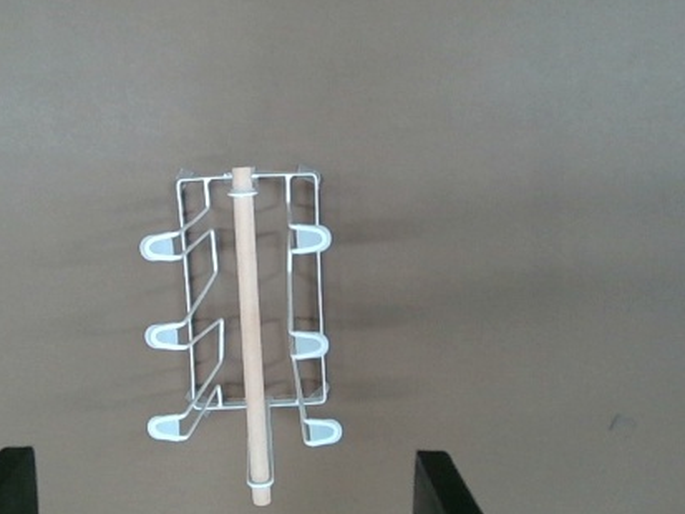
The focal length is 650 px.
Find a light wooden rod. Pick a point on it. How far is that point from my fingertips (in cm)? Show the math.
Where the fingertips would meet: at (225, 488), depth ≈ 16.4 cm
Light wooden rod: at (251, 330), depth ≈ 45.2 cm
Ahead = object depth - fingertip depth = 45.2 - 16.4 = 28.8 cm
Right of the fingertips ≈ 0.0 cm
Down from the fingertips ≈ -0.3 cm
Total distance = √(ahead² + right² + down²) = √(28.8² + 0.0² + (-0.3)²) = 28.8 cm
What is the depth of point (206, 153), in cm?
61.0
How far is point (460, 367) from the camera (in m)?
0.644
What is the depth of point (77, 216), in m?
0.619
